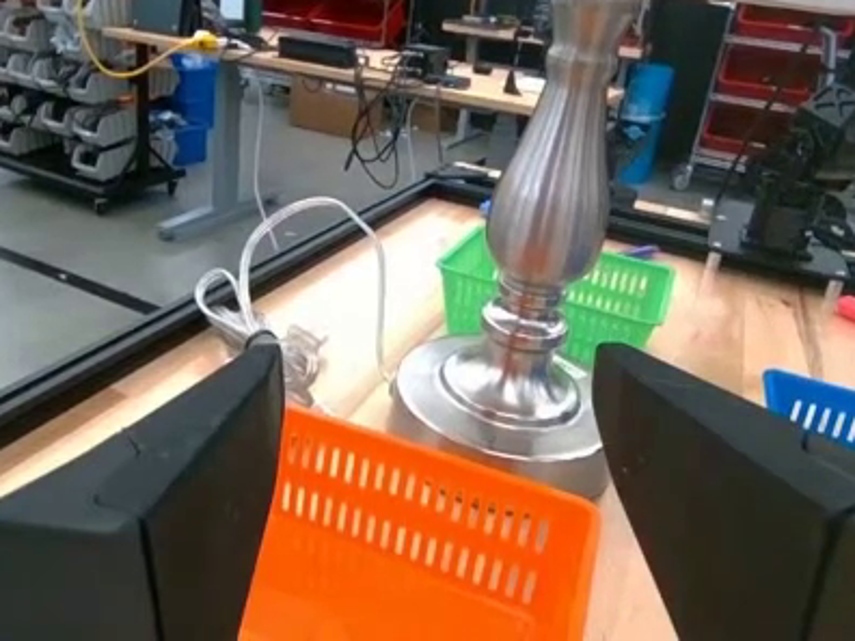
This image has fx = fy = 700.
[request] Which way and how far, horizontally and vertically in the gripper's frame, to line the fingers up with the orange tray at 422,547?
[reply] right: 0.007 m, down: 0.161 m
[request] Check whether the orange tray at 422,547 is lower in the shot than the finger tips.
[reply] yes
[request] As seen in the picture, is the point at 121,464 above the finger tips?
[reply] no
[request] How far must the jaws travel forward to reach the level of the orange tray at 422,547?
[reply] around 0.141 m
